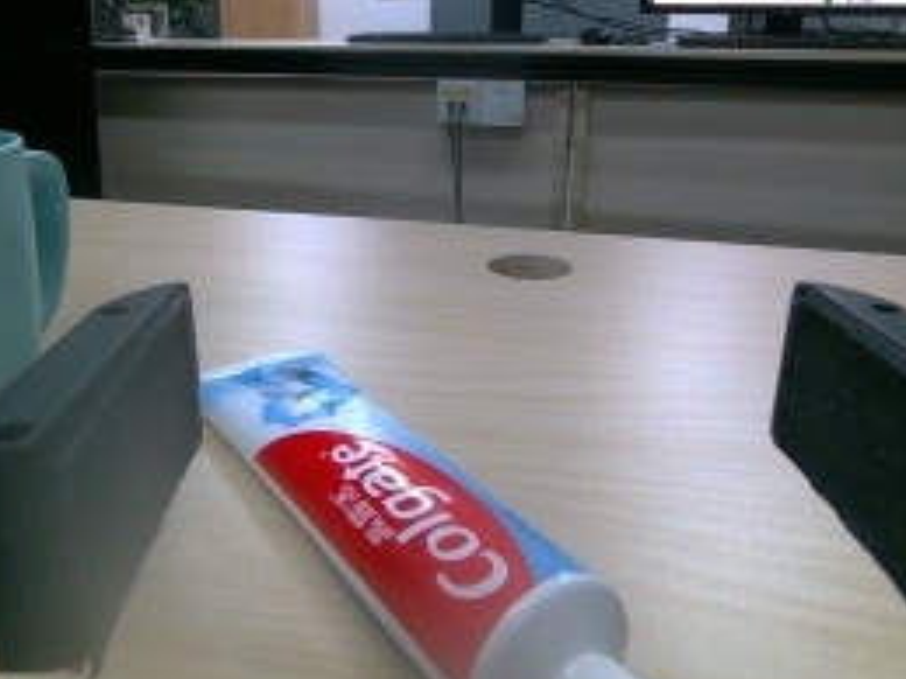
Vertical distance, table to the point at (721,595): 0.0 centimeters.
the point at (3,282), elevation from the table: 5.8 centimeters.
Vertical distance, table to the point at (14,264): 6.2 centimeters.
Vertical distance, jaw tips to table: 9.1 centimeters.
